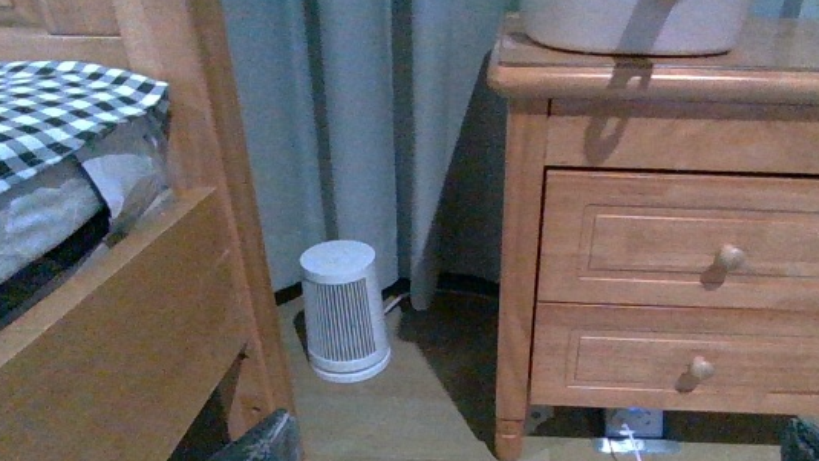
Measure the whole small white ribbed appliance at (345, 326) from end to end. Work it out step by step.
True span ≈ 21.6 cm
Opposite edges: (331, 241), (354, 380)
Apparent span = √((354 - 331)² + (380 - 241)²) = 141 px
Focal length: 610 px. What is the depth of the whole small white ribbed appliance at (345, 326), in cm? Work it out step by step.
Distance from the camera = focal length · true span / apparent span = 610 · 21.6 / 141 = 93.4 cm
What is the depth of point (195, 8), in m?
0.479
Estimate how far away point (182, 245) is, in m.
0.487
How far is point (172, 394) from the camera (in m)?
0.471
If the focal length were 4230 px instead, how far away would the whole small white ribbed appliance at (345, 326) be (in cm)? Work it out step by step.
Distance from the camera = focal length · true span / apparent span = 4230 · 21.6 / 141 = 648.0 cm
